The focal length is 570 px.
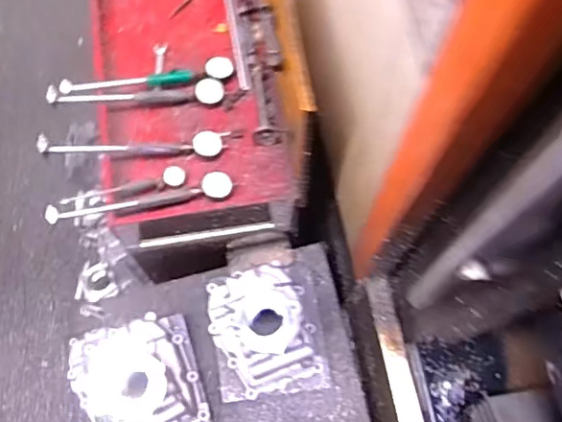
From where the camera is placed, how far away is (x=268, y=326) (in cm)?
96.9

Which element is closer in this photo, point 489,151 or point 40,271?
point 489,151

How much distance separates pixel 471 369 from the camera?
1.229 metres

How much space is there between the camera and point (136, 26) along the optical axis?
123.3 cm

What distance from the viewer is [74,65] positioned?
6.366 ft

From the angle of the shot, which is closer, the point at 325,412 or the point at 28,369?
the point at 325,412

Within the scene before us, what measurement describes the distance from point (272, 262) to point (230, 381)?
244mm

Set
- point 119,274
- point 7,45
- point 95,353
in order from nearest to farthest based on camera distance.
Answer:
point 95,353 → point 119,274 → point 7,45

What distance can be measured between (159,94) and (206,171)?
18.4 cm

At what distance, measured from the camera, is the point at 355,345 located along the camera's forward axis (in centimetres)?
123.4

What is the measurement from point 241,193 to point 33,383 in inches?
38.09

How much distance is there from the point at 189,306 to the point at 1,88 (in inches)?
48.35

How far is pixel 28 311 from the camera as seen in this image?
1.674 m

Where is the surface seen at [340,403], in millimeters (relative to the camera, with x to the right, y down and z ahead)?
(117, 379, 1101)

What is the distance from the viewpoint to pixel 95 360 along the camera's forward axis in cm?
107.1

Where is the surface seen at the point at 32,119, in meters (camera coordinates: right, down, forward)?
(-0.828, -0.301, 1.878)

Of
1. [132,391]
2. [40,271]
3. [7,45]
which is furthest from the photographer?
[7,45]

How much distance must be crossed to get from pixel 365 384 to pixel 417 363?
0.413 feet

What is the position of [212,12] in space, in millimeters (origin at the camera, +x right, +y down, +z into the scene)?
(-150, -423, 1255)

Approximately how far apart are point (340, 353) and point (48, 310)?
0.991 meters

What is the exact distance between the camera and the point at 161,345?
101.7 centimetres

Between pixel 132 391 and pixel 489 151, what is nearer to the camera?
pixel 489 151

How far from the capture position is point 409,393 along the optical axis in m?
0.984
